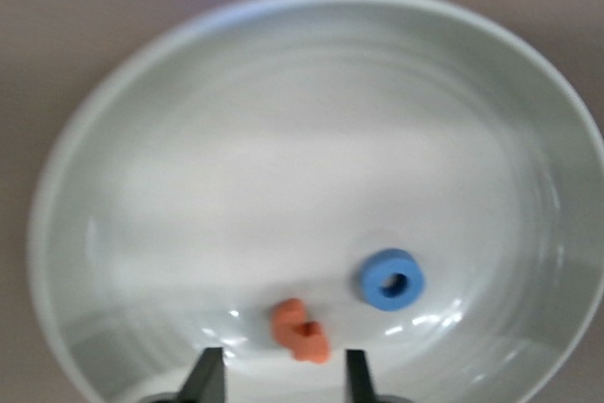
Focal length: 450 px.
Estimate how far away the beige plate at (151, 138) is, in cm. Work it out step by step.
True size ≈ 19.0 cm
Edges: (43, 328), (599, 131)
Size in the image = √((599 − 43)² + (328 − 131)²) = 590 px
Distance = focal length × true size ÷ size in the image = 450 × 19.0 ÷ 590 = 14.5 cm
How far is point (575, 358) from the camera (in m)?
0.22
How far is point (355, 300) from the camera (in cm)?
18.6
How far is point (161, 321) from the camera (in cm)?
17.7
